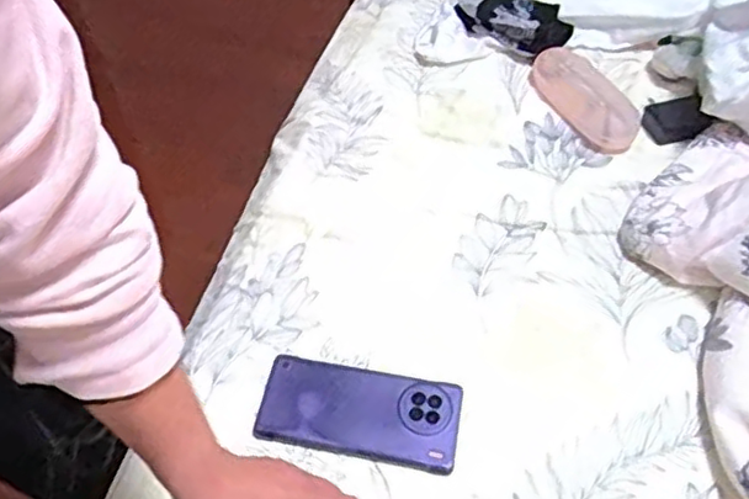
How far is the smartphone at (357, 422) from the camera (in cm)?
61.5
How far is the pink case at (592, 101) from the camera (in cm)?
84.3
